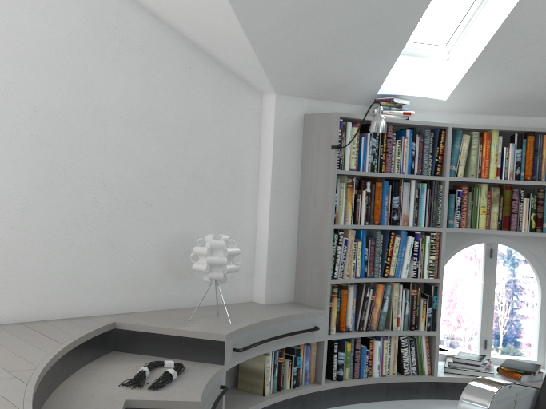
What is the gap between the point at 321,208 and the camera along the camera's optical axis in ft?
16.2

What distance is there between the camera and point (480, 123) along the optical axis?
5.56 metres

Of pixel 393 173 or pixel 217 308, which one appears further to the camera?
pixel 393 173

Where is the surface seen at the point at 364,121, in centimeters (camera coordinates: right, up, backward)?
(66, 60, -509)

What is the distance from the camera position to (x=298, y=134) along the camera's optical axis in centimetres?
508

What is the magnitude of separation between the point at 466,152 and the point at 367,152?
806mm

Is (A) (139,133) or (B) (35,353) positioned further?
(A) (139,133)

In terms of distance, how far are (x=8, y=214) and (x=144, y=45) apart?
4.33 ft

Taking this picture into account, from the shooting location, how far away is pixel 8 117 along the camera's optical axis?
12.7 ft

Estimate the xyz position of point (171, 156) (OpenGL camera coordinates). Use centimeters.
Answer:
(-65, 31, -456)

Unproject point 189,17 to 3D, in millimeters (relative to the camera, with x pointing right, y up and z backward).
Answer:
(-508, 1131, -4289)

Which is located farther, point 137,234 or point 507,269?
point 507,269

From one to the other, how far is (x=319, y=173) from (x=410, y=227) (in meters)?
0.81

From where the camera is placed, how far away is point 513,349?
2225 cm

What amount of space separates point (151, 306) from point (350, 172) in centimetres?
163

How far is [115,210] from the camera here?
14.2 ft

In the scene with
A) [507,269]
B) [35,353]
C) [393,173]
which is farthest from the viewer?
[507,269]

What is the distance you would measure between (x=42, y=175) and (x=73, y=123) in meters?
0.35

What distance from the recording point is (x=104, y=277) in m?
4.31

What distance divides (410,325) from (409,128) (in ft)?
4.80

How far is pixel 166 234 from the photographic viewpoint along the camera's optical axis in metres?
4.57

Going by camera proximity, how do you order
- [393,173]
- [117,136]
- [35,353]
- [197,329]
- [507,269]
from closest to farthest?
1. [35,353]
2. [197,329]
3. [117,136]
4. [393,173]
5. [507,269]

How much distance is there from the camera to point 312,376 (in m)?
4.90
